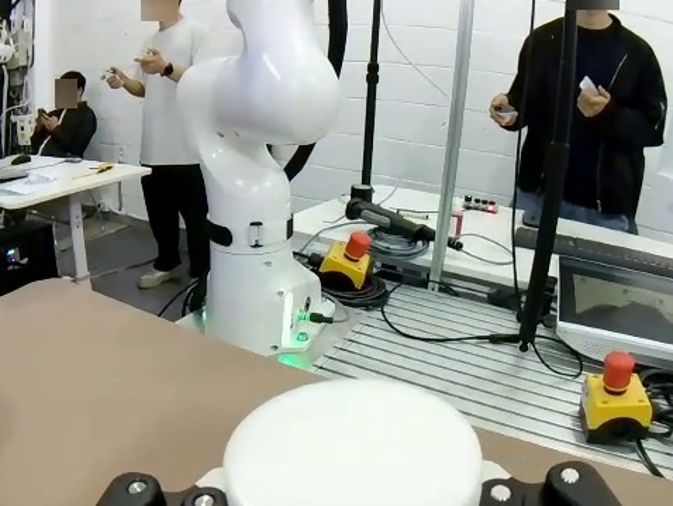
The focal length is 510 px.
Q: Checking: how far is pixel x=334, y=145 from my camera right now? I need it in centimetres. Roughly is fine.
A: 277 cm
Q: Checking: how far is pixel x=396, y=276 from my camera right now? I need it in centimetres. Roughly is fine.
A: 98 cm
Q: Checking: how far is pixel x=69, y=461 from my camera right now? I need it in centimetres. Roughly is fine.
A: 30 cm
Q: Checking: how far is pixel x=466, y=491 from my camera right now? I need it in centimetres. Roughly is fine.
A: 8 cm
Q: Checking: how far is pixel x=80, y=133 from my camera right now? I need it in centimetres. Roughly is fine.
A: 333 cm
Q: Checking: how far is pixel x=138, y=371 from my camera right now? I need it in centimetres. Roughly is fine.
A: 41 cm
